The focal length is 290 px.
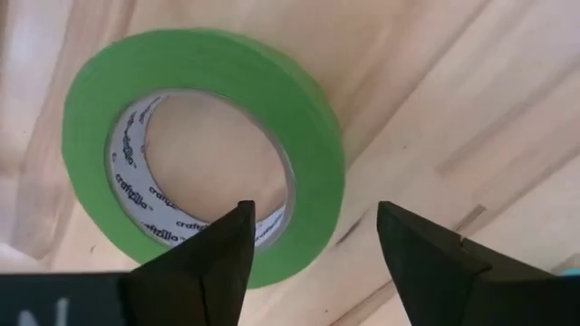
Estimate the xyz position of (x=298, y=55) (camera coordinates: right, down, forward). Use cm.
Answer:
(0.3, -4.6, 12.1)

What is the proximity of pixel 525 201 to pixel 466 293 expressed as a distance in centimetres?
10.2

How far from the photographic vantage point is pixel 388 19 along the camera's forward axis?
111mm

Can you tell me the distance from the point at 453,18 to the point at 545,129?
61 millimetres

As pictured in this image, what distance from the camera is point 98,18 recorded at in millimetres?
125

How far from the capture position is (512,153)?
0.412ft

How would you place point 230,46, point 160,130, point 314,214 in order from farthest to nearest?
point 160,130, point 314,214, point 230,46

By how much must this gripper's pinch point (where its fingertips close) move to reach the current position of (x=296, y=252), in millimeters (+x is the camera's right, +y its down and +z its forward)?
(-8, 20, 22)

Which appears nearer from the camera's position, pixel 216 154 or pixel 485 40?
pixel 485 40

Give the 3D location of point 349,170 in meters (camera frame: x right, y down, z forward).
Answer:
(0.027, 0.002, 0.139)

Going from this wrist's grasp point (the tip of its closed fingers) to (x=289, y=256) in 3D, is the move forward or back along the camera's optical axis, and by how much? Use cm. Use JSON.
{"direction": "forward", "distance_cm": 2.3}

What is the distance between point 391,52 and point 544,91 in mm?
62

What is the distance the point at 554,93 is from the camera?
0.114m

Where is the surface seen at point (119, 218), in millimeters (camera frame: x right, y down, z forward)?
(-82, 25, 138)

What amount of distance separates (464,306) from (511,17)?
10.4cm

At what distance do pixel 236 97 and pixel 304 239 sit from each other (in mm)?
66

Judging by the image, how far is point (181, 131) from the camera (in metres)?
0.142

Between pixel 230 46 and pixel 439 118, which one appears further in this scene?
pixel 439 118

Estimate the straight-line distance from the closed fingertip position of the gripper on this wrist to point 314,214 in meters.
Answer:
0.012

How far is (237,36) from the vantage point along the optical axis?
0.112 metres

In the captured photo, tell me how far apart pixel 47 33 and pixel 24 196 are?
0.331 ft

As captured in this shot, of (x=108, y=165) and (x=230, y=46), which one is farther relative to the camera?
(x=108, y=165)

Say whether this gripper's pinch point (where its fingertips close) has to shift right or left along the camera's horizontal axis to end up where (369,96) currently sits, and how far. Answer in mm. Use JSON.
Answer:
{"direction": "right", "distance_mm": 22}

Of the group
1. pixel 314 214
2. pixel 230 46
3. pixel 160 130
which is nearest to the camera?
pixel 230 46

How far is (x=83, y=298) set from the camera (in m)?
0.035

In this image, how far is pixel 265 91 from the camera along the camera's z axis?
0.342 ft

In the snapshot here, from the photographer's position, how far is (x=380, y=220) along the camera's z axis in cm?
10.5
